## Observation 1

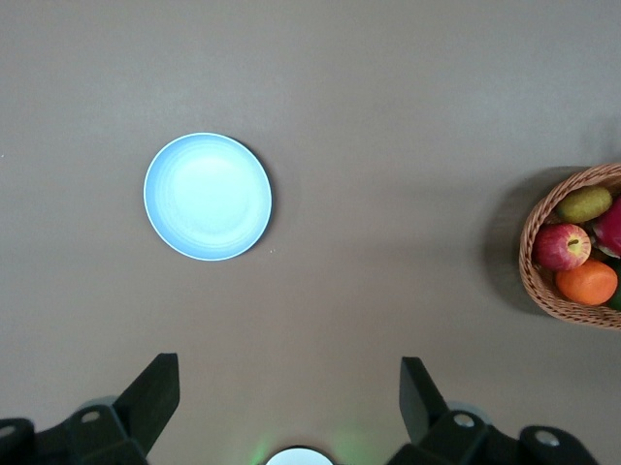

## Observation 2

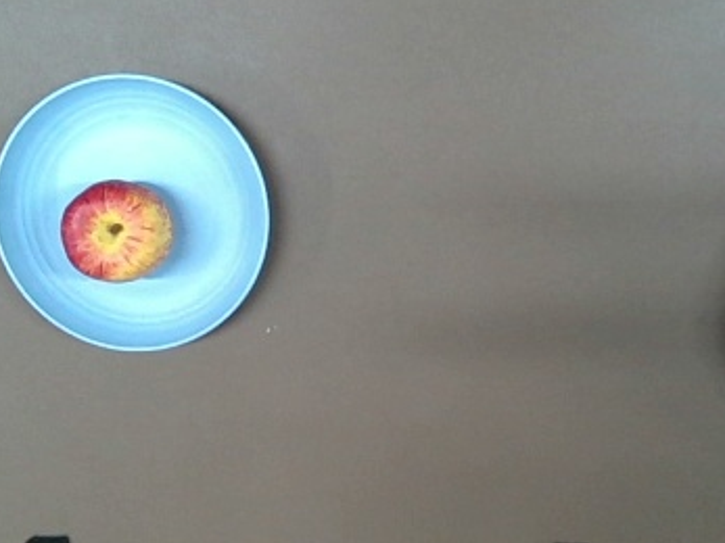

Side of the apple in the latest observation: left.
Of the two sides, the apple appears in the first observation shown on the right.
